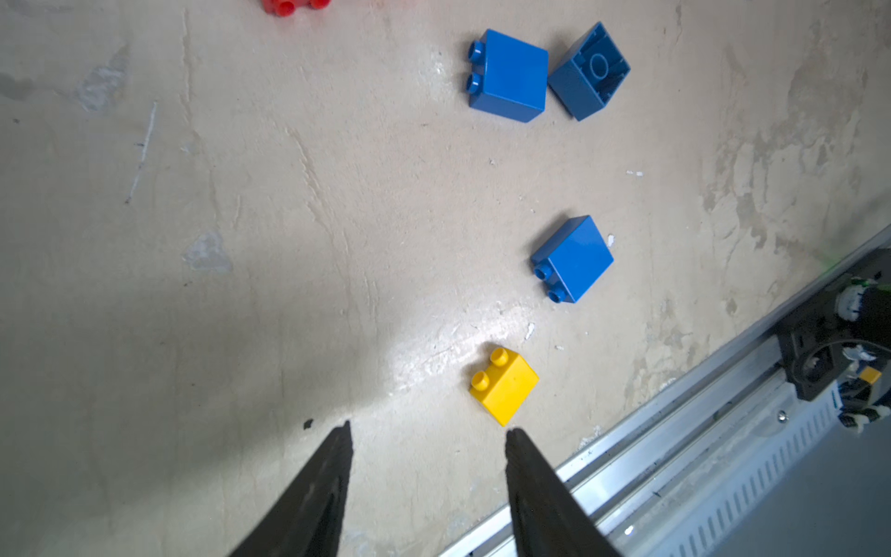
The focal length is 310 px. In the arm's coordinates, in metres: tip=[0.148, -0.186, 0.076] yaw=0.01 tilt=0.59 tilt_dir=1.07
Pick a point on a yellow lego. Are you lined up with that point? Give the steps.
Yellow lego: pixel (504, 386)
Where the gripper would land: (385, 383)
Error right in the image ~ 0.060 m
Error up in the image ~ -0.004 m
Image right, in the arm's axes = (cos(yaw), sin(yaw)) = (cos(0.01), sin(0.01)) = (1.000, 0.010)
Image up, in the arm's axes = (-sin(yaw), cos(yaw)) = (-0.010, 1.000)
Move = error right * image right + error up * image up = 0.060 * (1.000, 0.010) + (-0.004) * (-0.010, 1.000) = (0.060, -0.003) m
New position = tip + move = (0.148, -0.186) + (0.060, -0.003) = (0.208, -0.189) m
Length of the move = sqrt(0.060**2 + (-0.003)**2) = 0.060 m
Lined up (within 0.02 m)? 0.060 >= 0.02, so no
